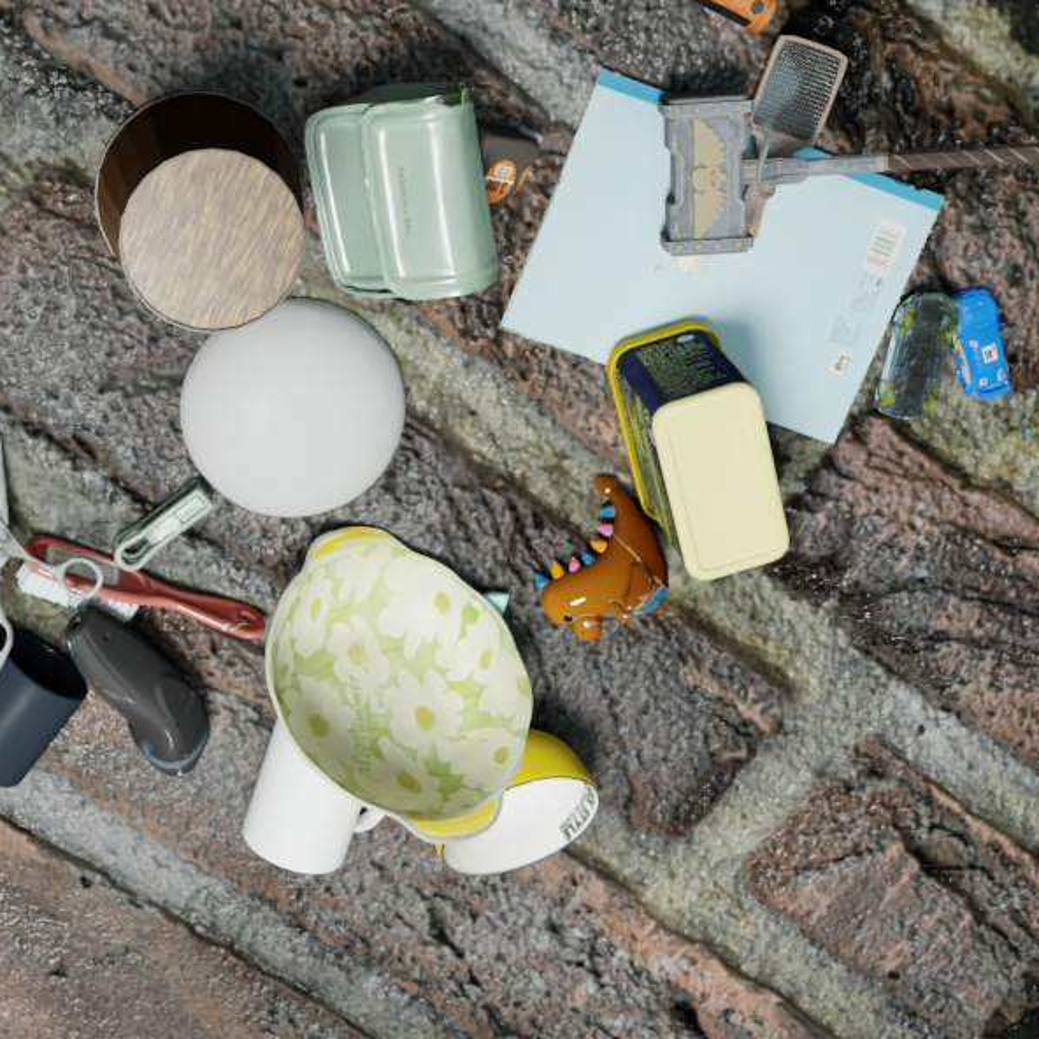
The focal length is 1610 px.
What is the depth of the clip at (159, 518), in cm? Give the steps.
Edges: (115, 562), (211, 488)
True span ≈ 8.0 cm
Apparent span = sqrt((211 - 115)^2 + (562 - 488)^2) = 121 px
Distance from the camera = focal length * true span / apparent span = 1610 * 8.0 / 121 = 106.4 cm
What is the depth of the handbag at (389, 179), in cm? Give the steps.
Edges: (402, 83), (402, 299)
True span ≈ 13.0 cm
Apparent span = 299 - 83 = 216 px
Distance from the camera = focal length * true span / apparent span = 1610 * 13.0 / 216 = 96.9 cm
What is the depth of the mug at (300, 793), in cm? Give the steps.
Edges: (274, 723), (377, 823)
True span ≈ 9.9 cm
Apparent span = sqrt((377 - 274)^2 + (823 - 723)^2) = 144 px
Distance from the camera = focal length * true span / apparent span = 1610 * 9.9 / 144 = 110.7 cm
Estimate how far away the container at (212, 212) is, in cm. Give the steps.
Edges: (198, 92), (198, 331)
True span ≈ 14.0 cm
Apparent span = 331 - 92 = 239 px
Distance from the camera = focal length * true span / apparent span = 1610 * 14.0 / 239 = 94.3 cm
